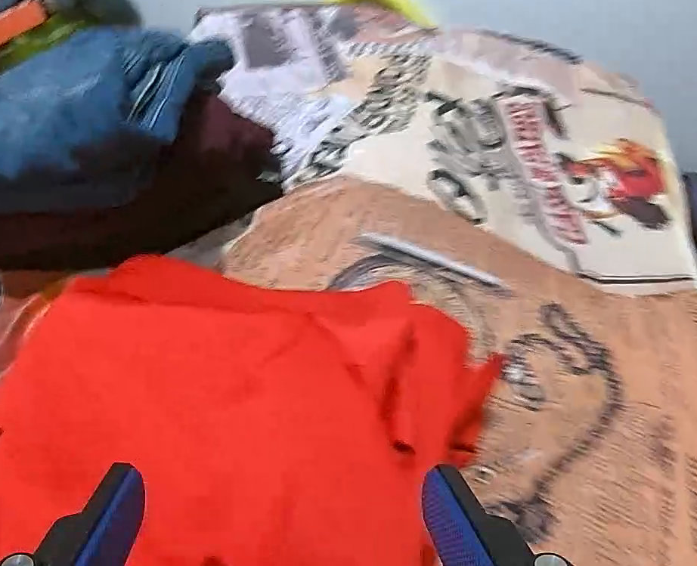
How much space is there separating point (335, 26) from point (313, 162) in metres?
0.36

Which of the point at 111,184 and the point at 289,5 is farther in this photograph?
the point at 289,5

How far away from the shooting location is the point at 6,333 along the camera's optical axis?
0.33m

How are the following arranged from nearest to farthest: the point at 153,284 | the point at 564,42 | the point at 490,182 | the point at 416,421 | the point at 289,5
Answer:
the point at 416,421 < the point at 153,284 < the point at 490,182 < the point at 289,5 < the point at 564,42

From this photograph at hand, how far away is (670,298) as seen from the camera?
1.116ft

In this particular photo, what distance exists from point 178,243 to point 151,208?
52mm

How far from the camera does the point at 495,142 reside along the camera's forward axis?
1.677 ft

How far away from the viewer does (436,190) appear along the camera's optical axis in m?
0.39

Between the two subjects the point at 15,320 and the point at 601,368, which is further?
the point at 15,320

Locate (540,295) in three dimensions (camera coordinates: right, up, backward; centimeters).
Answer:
(15.2, -0.5, -34.8)

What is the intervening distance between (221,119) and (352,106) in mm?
251

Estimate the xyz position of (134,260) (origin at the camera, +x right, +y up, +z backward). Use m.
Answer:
(-0.146, 0.019, -0.300)

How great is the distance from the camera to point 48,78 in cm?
32.3

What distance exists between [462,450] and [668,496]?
0.404 ft

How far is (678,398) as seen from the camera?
234mm

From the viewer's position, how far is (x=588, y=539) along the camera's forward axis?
0.561 ft

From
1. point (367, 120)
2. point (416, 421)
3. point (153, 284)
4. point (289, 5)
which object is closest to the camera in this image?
point (416, 421)

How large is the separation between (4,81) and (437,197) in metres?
0.41

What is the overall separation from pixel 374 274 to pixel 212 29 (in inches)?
21.08

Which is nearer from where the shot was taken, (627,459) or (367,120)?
(627,459)

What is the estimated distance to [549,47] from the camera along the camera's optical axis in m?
0.61

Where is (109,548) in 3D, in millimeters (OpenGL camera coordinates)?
(-47, -53, -74)

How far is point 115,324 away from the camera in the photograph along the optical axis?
21.6 centimetres
